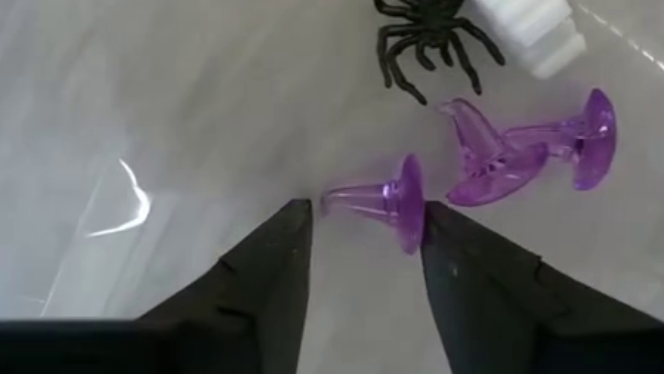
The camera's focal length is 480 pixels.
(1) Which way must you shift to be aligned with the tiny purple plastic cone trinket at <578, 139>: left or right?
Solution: right
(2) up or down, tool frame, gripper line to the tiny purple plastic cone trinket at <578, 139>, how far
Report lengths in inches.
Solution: up by 0.8 in
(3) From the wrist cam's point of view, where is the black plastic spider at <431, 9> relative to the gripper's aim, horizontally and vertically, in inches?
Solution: right by 0.4 in, up by 1.9 in
